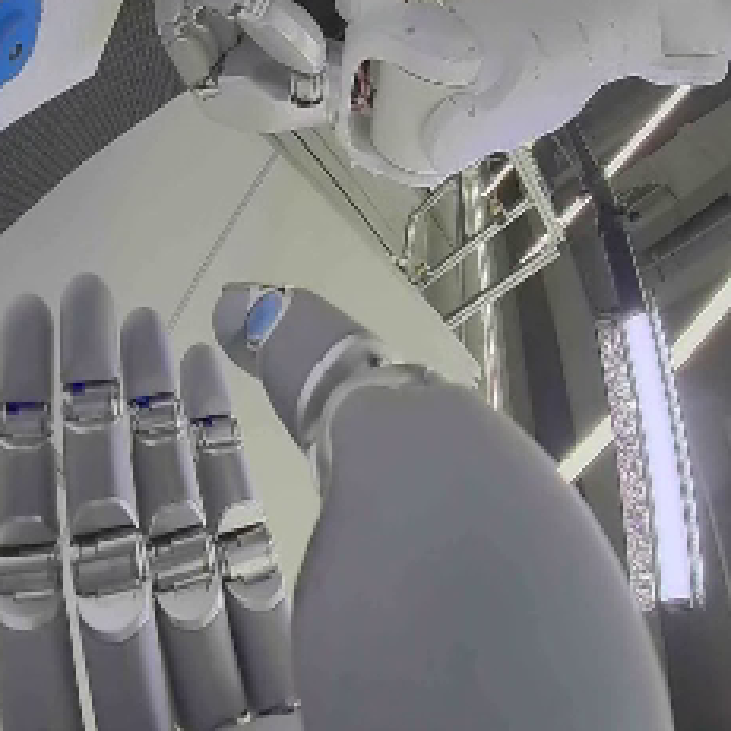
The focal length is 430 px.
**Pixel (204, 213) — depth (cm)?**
113.7

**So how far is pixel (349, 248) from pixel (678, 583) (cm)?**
106.8

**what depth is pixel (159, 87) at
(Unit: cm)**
51.7

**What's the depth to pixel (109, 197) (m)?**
1.019

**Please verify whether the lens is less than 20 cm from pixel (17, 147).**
no

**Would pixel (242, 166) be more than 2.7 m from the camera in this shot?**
no

